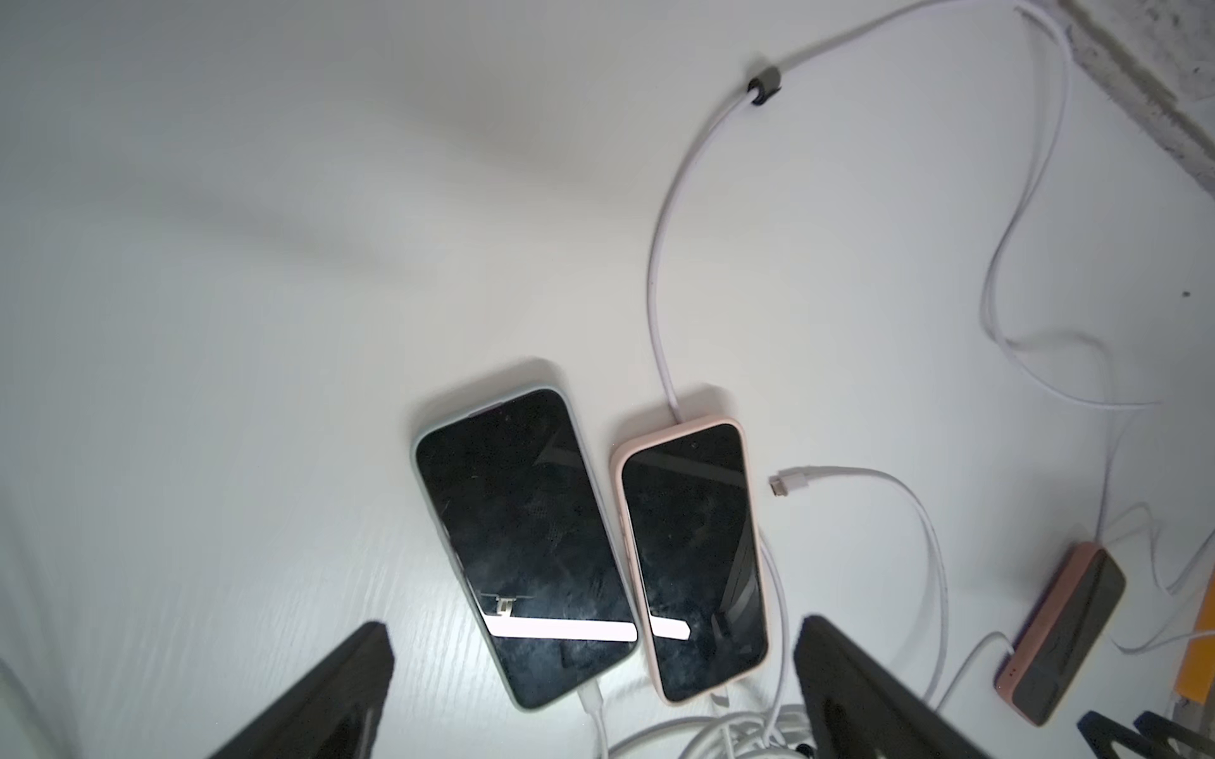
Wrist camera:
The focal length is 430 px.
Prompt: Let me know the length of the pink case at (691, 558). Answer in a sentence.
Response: The longest side of the pink case at (691, 558) is approximately 0.156 metres.

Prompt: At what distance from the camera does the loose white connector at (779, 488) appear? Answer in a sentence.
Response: The depth of the loose white connector at (779, 488) is 0.260 metres.

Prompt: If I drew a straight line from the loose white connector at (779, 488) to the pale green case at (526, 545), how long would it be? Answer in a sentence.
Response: The segment joining the loose white connector at (779, 488) and the pale green case at (526, 545) has a length of 0.155 metres.

